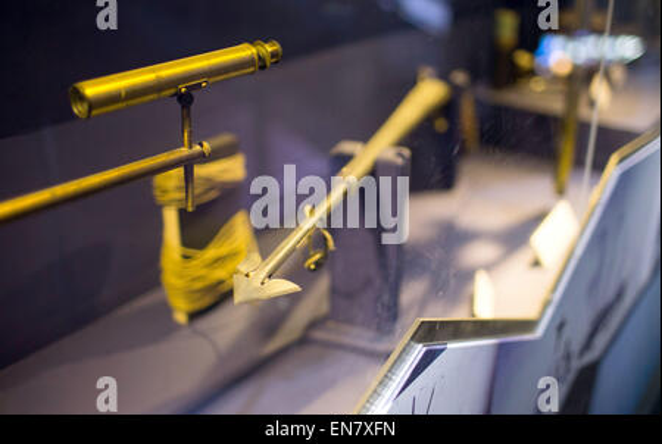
What's the biggest dimension of the metal stand seen at column 187, row 143 in meters? 0.20
Please estimate the real-world length of the coiled yellow rope seen at column 218, row 255, taking its longest visible dimension. In meters, please. 0.30
Which is further off, the coiled yellow rope seen at column 218, row 255 or the telescope lens barrel seen at column 169, row 78? coiled yellow rope
Quick one: is the coiled yellow rope seen at column 218, row 255 under 0.1 meters wide? True or false? false
how wide the telescope lens barrel seen at column 169, row 78 is in meters? 0.05
Depth to the metal stand seen at column 187, row 143, please. In meters, please. 1.74
